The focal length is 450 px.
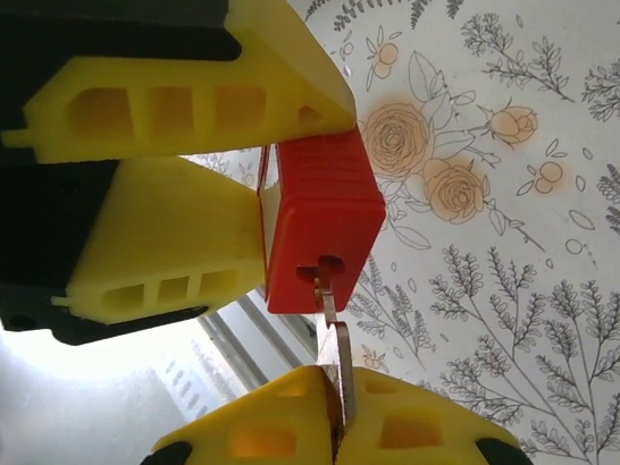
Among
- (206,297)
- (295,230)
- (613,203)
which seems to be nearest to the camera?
(295,230)

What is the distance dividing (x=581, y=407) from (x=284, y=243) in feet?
0.539

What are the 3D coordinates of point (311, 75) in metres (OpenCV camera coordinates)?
(0.000, -0.031, 0.087)

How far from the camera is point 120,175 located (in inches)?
4.94

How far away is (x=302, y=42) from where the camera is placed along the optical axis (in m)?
0.092

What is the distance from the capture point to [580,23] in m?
0.170

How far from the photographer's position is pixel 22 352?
49.4 centimetres

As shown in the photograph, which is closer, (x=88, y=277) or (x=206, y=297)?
(x=88, y=277)

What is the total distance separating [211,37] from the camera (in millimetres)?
70

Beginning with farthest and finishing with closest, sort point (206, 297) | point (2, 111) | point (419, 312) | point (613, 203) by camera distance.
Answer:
1. point (419, 312)
2. point (613, 203)
3. point (206, 297)
4. point (2, 111)

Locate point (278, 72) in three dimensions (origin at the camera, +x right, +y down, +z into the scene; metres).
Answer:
(-0.006, -0.029, 0.080)

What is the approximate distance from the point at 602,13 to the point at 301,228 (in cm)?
16.4

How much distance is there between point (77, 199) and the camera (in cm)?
11.6

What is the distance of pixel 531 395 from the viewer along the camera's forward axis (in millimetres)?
192

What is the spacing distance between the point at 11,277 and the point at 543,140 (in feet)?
0.622

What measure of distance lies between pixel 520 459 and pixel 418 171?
0.558ft

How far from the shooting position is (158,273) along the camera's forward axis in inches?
4.30

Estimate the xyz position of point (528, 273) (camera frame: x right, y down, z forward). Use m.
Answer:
(0.095, 0.018, 0.189)

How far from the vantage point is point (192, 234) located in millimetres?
118

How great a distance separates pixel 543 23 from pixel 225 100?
16.0 cm

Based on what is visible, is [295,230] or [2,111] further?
[295,230]

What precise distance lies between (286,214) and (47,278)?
57mm

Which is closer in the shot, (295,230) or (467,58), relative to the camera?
(295,230)
